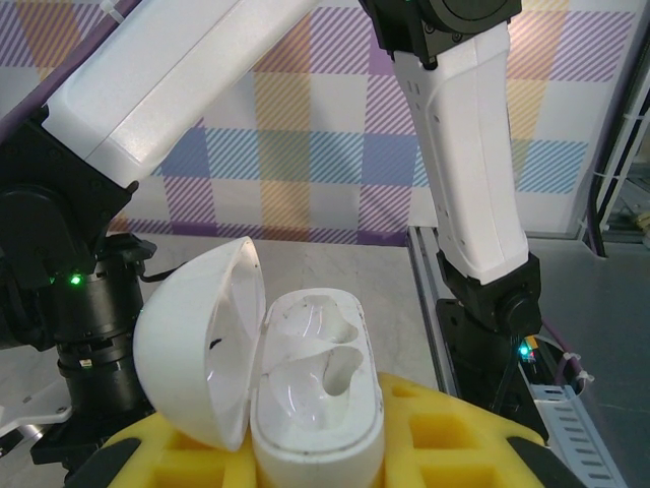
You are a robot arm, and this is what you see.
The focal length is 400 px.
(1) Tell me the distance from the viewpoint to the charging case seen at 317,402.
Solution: 6.0 cm
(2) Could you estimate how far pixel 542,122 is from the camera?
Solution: 61.1 cm
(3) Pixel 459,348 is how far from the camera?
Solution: 42.8 cm
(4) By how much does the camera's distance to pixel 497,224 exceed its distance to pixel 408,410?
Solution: 24.2 cm
